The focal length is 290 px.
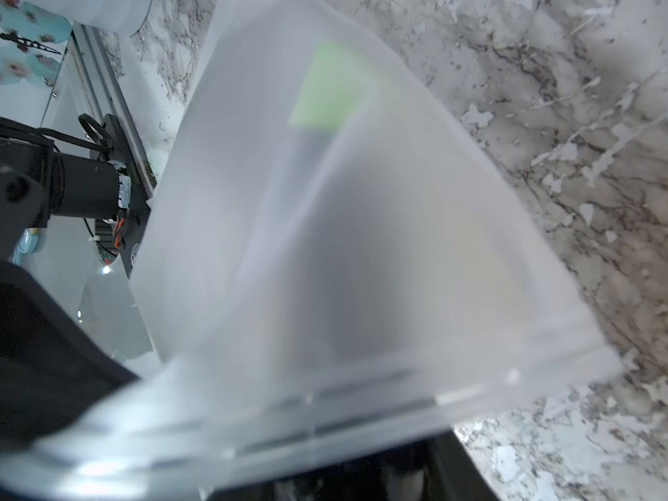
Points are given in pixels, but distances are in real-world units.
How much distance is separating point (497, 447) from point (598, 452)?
0.143ft

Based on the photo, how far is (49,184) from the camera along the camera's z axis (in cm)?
29.0

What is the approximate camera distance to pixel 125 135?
0.375 metres

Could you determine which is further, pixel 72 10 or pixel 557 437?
pixel 72 10

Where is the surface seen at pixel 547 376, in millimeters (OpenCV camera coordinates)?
(106, 58, 141)

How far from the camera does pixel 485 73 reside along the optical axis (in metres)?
0.159

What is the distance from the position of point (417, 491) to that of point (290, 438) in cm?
3.3

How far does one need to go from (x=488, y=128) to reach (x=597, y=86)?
0.048m

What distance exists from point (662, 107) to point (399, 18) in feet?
0.472

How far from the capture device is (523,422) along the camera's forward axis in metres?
0.151

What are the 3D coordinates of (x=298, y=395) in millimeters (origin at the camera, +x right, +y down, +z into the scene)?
(-11, 43, 94)

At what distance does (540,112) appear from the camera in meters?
0.146

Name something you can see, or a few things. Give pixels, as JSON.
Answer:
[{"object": "eggplant", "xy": [333, 259]}, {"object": "zipper strip", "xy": [331, 396]}]

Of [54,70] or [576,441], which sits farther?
[54,70]

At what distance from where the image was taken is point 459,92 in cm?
16.6

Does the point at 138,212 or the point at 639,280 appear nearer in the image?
the point at 639,280

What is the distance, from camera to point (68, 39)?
460 millimetres

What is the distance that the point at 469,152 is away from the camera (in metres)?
0.160
